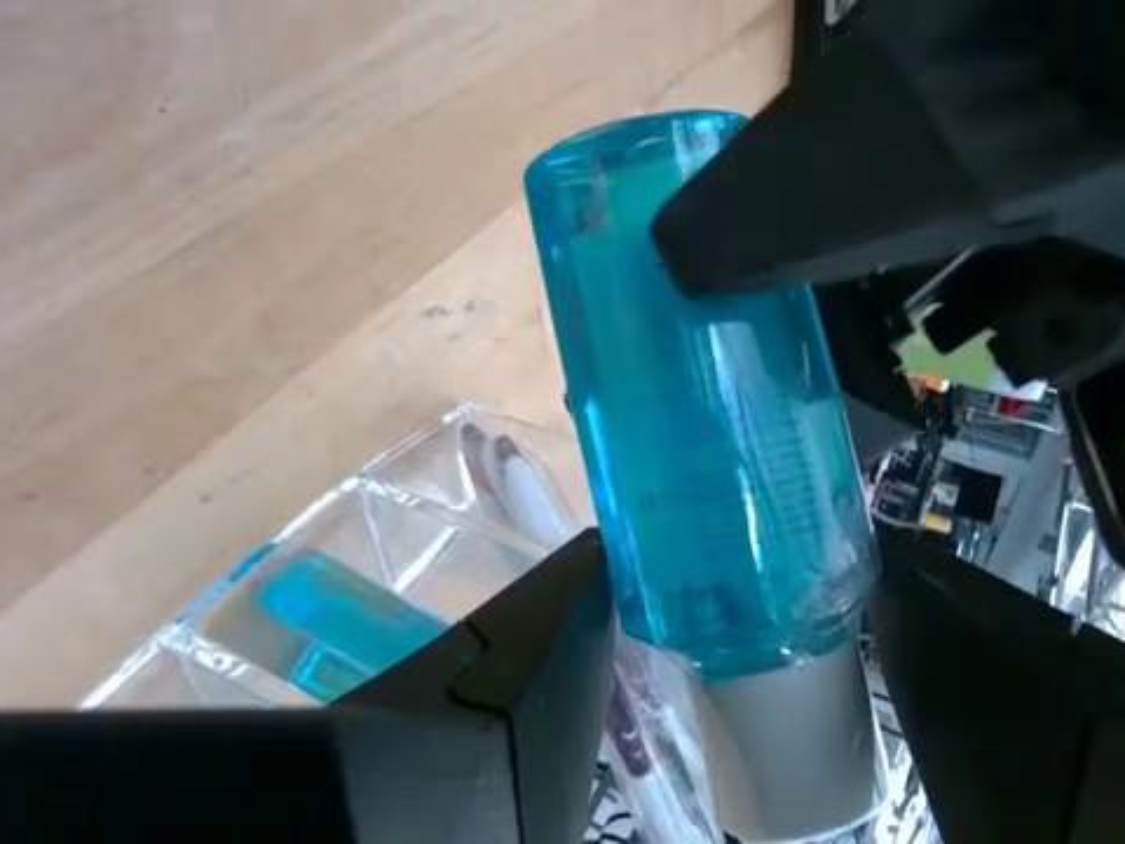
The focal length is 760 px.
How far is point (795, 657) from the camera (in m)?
0.089
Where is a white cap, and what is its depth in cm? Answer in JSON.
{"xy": [795, 760], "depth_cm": 9.0}
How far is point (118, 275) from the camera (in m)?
0.160
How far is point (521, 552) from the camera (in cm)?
26.9
